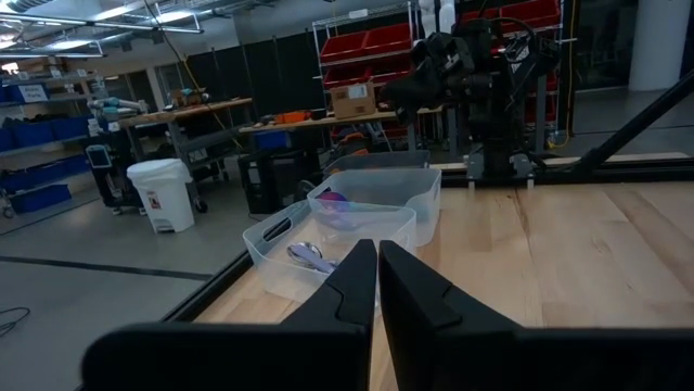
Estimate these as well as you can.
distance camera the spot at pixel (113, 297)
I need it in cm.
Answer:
215.2 centimetres.
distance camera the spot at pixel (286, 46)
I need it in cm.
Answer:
457.1 centimetres.
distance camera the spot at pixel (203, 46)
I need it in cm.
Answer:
513.8 centimetres.
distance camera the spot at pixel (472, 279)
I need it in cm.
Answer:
42.2 centimetres.
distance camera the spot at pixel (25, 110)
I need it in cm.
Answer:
441.9 centimetres.
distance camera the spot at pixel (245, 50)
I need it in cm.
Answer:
475.5 centimetres.
